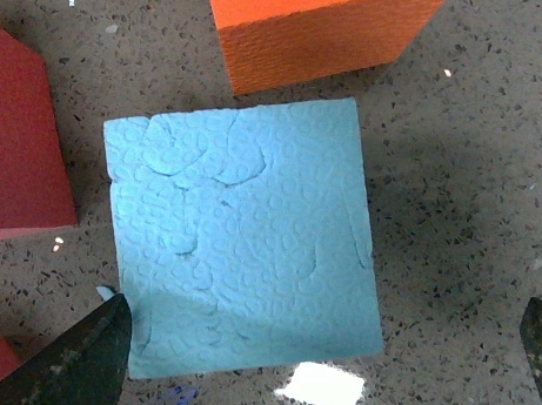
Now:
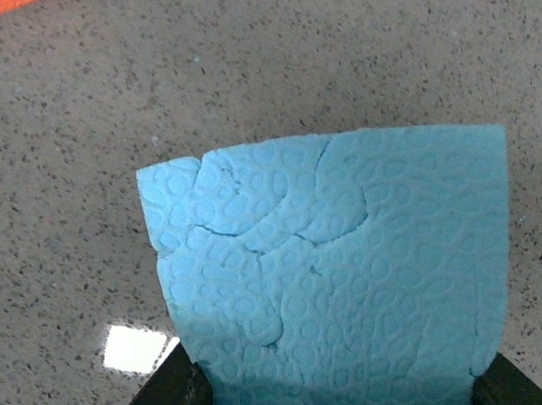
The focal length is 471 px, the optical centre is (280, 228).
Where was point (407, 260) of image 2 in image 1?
moved
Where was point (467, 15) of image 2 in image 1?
out of view
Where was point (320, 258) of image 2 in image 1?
moved
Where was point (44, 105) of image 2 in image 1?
hidden
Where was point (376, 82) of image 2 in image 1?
out of view
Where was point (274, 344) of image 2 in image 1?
moved
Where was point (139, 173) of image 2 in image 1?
moved
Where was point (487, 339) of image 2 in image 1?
moved
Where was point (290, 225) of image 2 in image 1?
moved
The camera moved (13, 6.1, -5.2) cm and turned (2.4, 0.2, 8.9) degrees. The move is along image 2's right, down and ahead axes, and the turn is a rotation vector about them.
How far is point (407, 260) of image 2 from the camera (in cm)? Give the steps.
Same point in image 1: it moved, so can't triangulate
Depth by eye ≈ 7.4 cm
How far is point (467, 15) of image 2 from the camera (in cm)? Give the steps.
Same point in image 1: out of view, so can't triangulate
Depth by eye ≈ 23.7 cm
